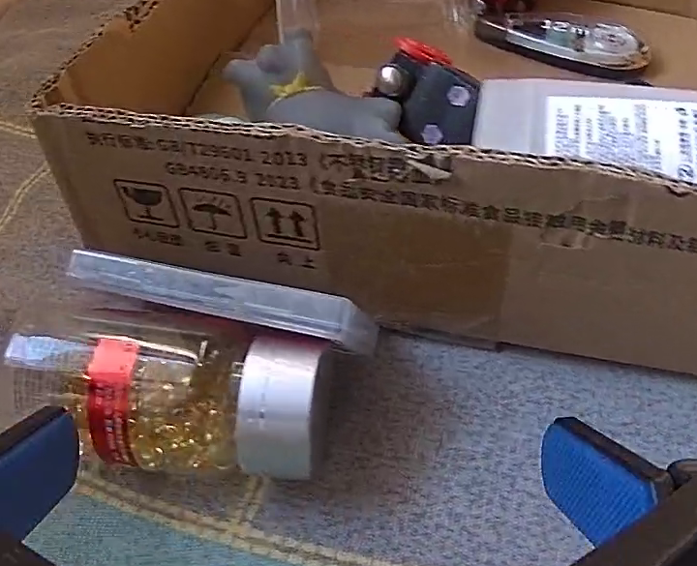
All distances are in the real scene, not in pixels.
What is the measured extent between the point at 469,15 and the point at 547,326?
177mm

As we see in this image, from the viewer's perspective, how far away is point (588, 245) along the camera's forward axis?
0.184 meters

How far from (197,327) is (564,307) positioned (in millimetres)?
105

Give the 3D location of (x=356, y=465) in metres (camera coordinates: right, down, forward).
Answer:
(0.003, 0.054, 0.209)

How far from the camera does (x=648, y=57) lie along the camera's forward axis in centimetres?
30.4

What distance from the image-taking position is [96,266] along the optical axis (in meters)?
0.200

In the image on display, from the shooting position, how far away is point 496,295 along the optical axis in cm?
21.0

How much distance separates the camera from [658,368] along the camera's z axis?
8.44 inches

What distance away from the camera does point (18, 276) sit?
0.864 feet

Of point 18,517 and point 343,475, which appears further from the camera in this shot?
point 343,475

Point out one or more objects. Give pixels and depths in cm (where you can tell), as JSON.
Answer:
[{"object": "white bottle", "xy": [627, 139], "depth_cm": 17.6}, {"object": "grey checked cloth", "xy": [530, 459]}, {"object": "flat dark oval gadget", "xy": [569, 40], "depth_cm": 31.0}, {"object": "red cap", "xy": [421, 51], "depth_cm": 23.8}, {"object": "grey toy animal", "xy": [308, 92], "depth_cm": 24.0}, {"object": "flat clear plastic case", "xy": [231, 299]}]

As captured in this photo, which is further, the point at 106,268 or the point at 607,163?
the point at 106,268

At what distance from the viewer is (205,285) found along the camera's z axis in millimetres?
191

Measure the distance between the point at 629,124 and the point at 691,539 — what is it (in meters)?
0.133

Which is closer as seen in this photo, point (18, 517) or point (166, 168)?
point (18, 517)

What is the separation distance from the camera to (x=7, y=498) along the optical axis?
100 mm

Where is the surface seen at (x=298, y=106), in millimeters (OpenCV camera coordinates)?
(-17, -59, 237)

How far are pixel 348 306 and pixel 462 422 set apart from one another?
0.191ft
